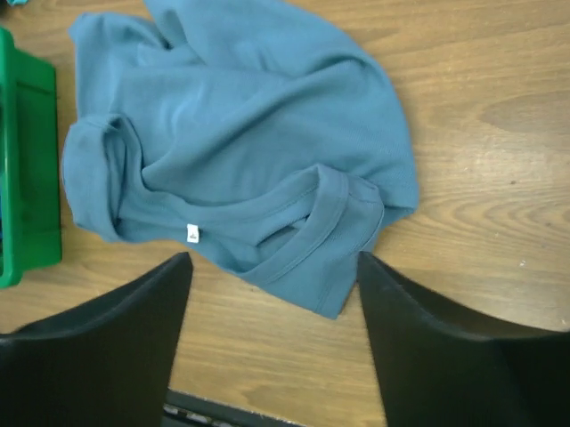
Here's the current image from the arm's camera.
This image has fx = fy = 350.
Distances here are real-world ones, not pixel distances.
Operator: distance the spot at pixel <279, 26> and the spot at pixel <160, 143>
Use a full sentence.
Robot: As the crow flies, the spot at pixel <279, 26> to the spot at pixel <160, 143> is 13.7 centimeters.
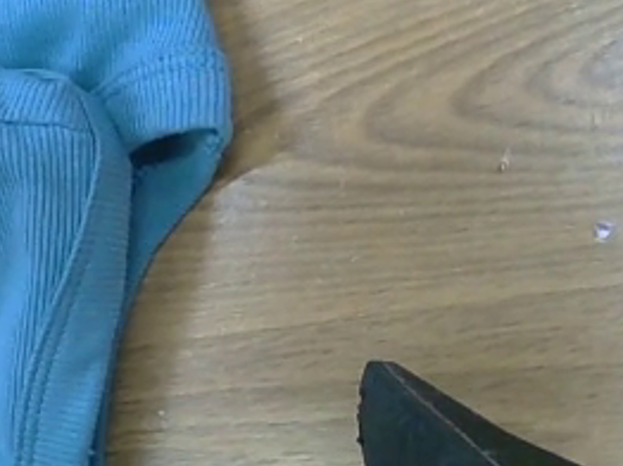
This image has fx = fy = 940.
Operator: distance the spot at pixel <334, 284> and the spot at pixel <310, 381>
Use a full sentence.
Robot: As the crow flies, the spot at pixel <334, 284> to the spot at pixel <310, 381> is 2.4 centimeters.
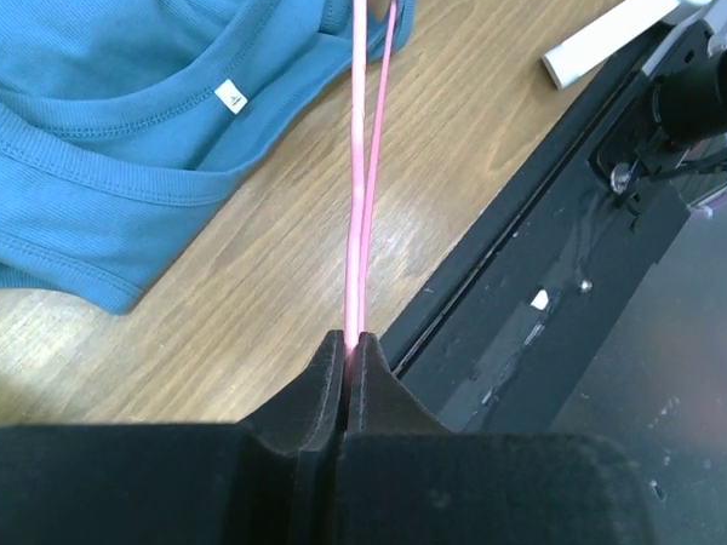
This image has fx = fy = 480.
Operator: distance the spot at pixel <430, 160> and the spot at pixel <562, 268>
Use a full sentence.
Robot: As the crow flies, the spot at pixel <430, 160> to the spot at pixel <562, 268> is 14.1 centimeters.
